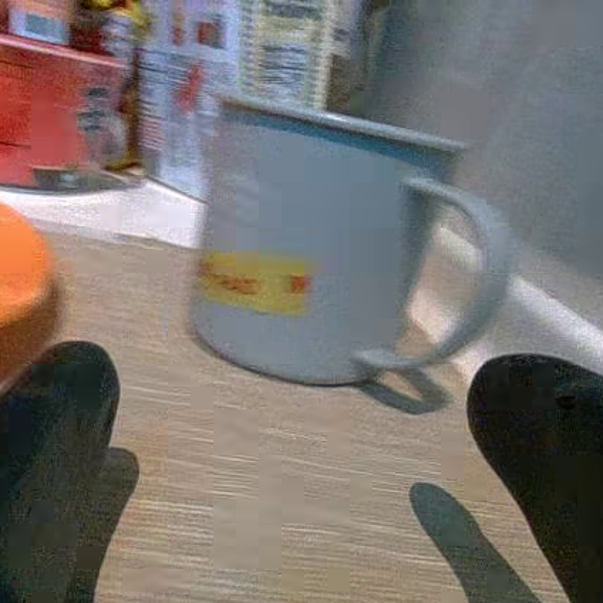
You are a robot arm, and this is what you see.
In reality, the mug is 0.088 metres wide.
The mug has a depth from the camera of 0.159 metres.
